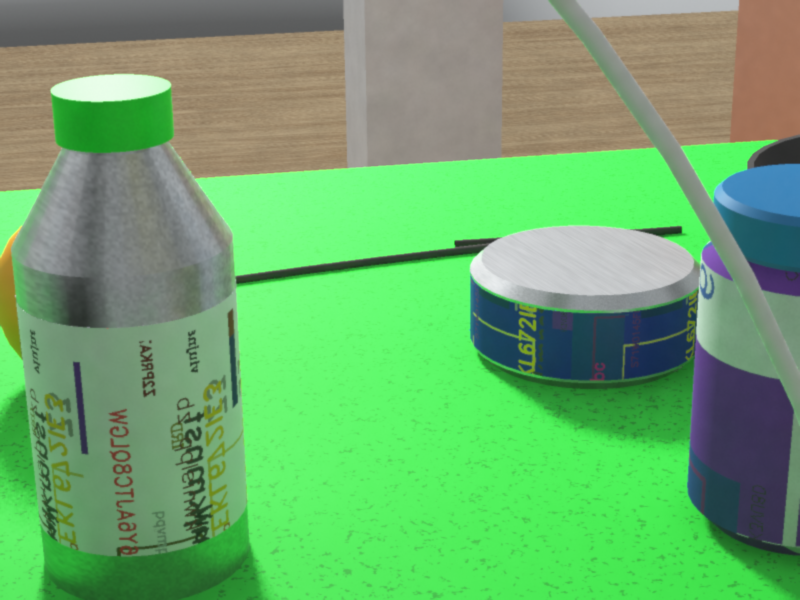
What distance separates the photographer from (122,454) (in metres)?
0.395

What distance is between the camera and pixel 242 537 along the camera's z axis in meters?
0.429

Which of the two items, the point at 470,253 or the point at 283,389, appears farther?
the point at 470,253

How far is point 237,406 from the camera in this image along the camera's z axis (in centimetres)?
41.6

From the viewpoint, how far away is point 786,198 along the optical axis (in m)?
0.412

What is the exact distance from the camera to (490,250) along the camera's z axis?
22.51 inches

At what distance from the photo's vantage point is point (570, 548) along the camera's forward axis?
1.432ft

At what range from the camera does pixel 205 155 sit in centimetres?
358.6

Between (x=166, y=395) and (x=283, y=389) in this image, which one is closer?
(x=166, y=395)

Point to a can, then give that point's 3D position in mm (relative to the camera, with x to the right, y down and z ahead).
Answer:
[585,306], at (63, 2, 525)

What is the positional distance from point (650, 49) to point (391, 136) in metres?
2.013

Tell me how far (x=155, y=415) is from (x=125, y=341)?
22 millimetres

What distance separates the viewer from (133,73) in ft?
14.509

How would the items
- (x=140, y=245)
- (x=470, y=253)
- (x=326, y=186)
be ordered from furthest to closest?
(x=326, y=186) > (x=470, y=253) > (x=140, y=245)

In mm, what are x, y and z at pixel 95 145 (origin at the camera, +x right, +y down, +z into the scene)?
(-75, -38, 380)

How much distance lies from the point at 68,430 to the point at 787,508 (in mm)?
194

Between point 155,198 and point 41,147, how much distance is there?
3396mm

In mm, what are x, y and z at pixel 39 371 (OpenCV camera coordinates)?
(-92, 18, 396)
